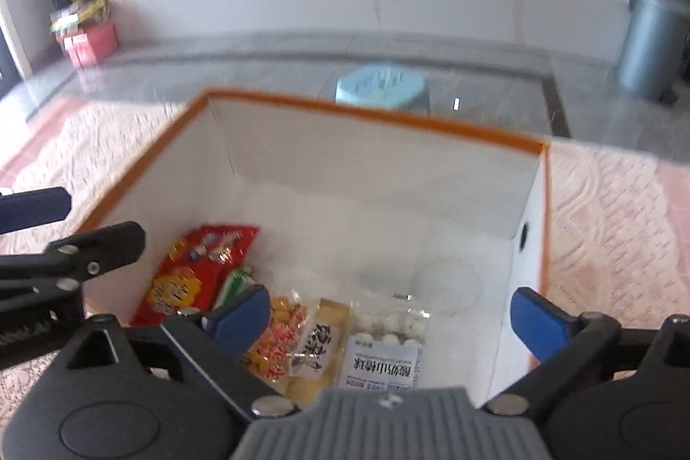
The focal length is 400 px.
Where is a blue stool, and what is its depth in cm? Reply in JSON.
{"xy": [381, 86], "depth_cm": 99.8}
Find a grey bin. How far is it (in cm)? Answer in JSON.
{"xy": [652, 43], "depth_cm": 111.5}
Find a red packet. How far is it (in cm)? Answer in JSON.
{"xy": [198, 270], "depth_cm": 28.9}
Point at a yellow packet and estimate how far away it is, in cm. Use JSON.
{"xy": [315, 348], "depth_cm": 26.8}
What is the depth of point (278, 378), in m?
0.25
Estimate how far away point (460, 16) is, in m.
1.42
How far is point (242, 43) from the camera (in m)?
1.56
